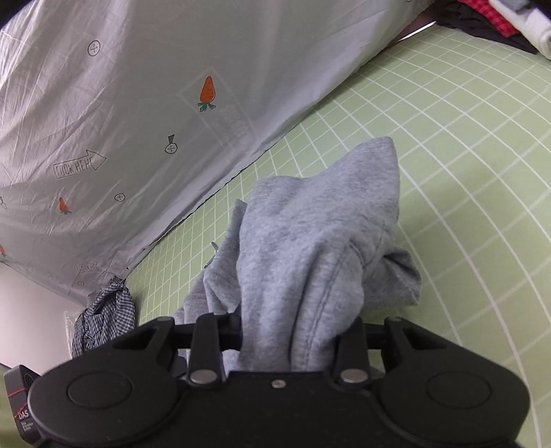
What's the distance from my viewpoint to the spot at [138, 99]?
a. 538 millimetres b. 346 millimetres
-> b
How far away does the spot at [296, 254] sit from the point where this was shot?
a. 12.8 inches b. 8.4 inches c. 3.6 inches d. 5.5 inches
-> c
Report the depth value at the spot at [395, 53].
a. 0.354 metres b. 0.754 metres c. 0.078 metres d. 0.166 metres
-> a
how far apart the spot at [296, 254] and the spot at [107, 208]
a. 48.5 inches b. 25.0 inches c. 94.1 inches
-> b
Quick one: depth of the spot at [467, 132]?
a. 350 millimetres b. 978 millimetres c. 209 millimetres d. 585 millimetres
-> c
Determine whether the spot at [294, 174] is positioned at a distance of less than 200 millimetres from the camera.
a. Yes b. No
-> b
